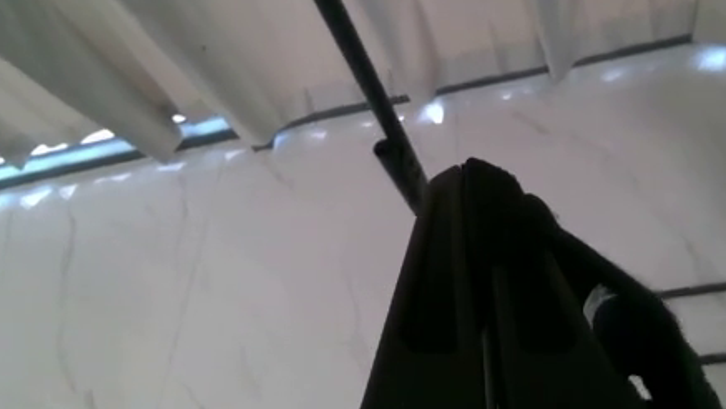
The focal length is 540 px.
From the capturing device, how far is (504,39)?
1433 millimetres

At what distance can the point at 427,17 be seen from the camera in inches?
55.13

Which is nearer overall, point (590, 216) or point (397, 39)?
point (590, 216)

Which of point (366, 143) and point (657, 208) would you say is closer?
point (657, 208)

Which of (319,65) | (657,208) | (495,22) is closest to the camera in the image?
(657,208)

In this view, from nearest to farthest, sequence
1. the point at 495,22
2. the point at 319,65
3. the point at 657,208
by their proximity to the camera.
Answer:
the point at 657,208 → the point at 495,22 → the point at 319,65

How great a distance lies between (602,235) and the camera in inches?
46.86

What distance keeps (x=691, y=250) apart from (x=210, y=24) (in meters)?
1.28

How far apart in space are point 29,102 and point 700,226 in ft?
6.49

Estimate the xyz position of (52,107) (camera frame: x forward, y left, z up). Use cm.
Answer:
(184.4, 99.7, 31.6)

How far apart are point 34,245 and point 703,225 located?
6.597 feet

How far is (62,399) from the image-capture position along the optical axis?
154.9 centimetres

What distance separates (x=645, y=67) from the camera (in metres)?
1.37

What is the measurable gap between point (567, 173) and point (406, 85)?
1.698 ft

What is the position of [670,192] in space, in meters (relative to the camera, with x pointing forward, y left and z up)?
(1.175, -0.713, 0.029)

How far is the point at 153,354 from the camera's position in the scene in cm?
150.9

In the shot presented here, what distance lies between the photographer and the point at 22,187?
2.09m

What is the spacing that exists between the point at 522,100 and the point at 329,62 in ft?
1.82

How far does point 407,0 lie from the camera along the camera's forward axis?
1.35 metres

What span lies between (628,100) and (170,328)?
137.4 cm

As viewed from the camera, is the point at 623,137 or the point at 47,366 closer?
the point at 623,137

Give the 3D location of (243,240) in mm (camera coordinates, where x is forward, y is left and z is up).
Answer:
(1596, 337, -102)

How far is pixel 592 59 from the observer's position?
1.42m
